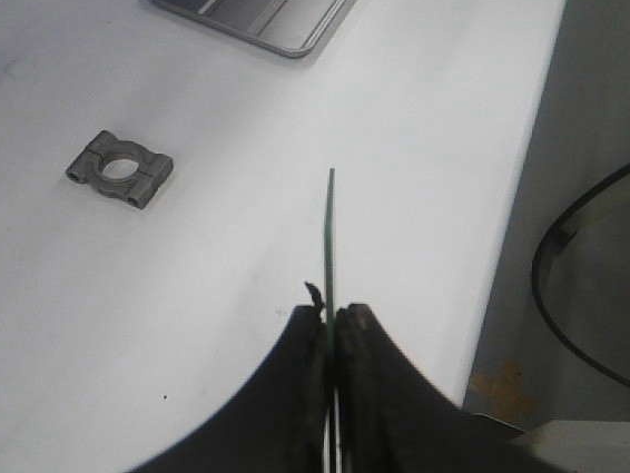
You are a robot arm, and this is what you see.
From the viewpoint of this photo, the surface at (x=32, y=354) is 29 cm away.
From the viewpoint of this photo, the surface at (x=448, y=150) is 40 cm away.
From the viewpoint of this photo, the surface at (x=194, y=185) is 36 cm away.
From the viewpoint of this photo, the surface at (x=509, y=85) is 44 cm away.
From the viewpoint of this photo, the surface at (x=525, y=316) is 119 cm away.
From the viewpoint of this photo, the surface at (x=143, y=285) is 32 cm away.
